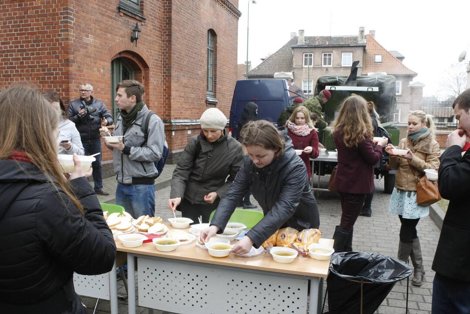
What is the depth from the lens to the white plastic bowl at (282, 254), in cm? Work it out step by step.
Edge pixels: (269, 252), (297, 255)
True size across the view ≈ 20.1 cm
Size in pixels = √((297 - 269)² + (255 - 252)²) = 28 px
Focal length ≈ 380 px
Distance from the camera = focal length × true size / size in pixels = 380 × 20.1 / 28 = 272.8 cm
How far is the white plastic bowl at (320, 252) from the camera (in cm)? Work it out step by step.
Edge pixels: (307, 248), (333, 252)
True size across the view ≈ 19.4 cm
Size in pixels = √((333 - 307)² + (252 - 248)²) = 26 px
Distance from the camera = focal length × true size / size in pixels = 380 × 19.4 / 26 = 283.5 cm
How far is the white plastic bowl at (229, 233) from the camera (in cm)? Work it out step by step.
Edge pixels: (216, 236), (240, 232)
True size across the view ≈ 20.4 cm
Size in pixels = √((240 - 216)² + (236 - 232)²) = 24 px
Distance from the camera = focal length × true size / size in pixels = 380 × 20.4 / 24 = 323.0 cm
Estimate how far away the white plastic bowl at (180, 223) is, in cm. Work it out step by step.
Edge pixels: (168, 221), (193, 221)
True size across the view ≈ 23.1 cm
Size in pixels = 193 - 168 = 25 px
Distance from the camera = focal length × true size / size in pixels = 380 × 23.1 / 25 = 351.1 cm
